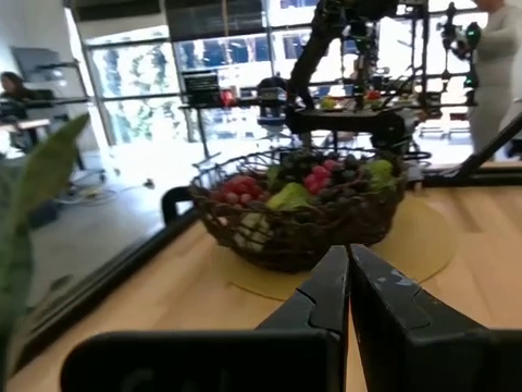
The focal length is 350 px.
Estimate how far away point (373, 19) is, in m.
0.613
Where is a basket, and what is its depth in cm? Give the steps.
Position in the image: (281, 239)
Opposite edges: (198, 210), (395, 210)
Size in the image = 395 - 198 = 197 px
Real size ≈ 24.7 cm
Depth = focal length * real size / size in the image = 350 * 24.7 / 197 = 43.9 cm
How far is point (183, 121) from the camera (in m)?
4.540
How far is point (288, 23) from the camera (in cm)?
401.4
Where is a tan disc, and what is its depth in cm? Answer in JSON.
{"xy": [418, 245], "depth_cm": 50.2}
